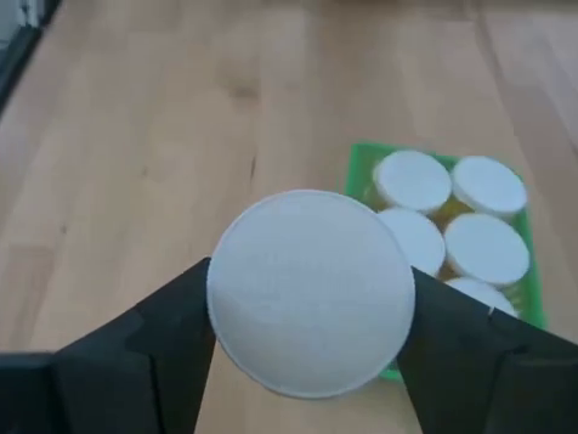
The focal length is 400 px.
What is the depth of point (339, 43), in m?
0.42
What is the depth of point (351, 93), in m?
0.38
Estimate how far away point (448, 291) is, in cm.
8.4
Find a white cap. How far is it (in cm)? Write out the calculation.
Location: (311, 283)
Edges: (255, 204), (363, 384)
Apparent size = √((363 - 255)² + (384 - 204)²) = 210 px
Physical size ≈ 4.6 cm
Distance = focal length · physical size / apparent size = 400 · 4.6 / 210 = 8.8 cm
